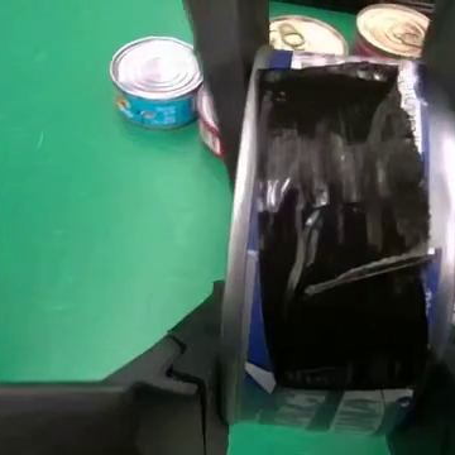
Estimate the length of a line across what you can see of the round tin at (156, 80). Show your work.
True span ≈ 8.3 cm
Endpoints: (156, 37), (156, 127)
Span in the image = 127 - 37 = 90 px
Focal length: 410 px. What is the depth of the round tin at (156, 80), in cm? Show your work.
Depth = focal length × true span / span in the image = 410 × 8.3 / 90 = 37.8 cm
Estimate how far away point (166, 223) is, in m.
0.313
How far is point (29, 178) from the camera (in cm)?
32.1
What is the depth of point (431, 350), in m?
0.064
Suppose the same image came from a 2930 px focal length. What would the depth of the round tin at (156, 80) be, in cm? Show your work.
Depth = focal length × true span / span in the image = 2930 × 8.3 / 90 = 270.2 cm
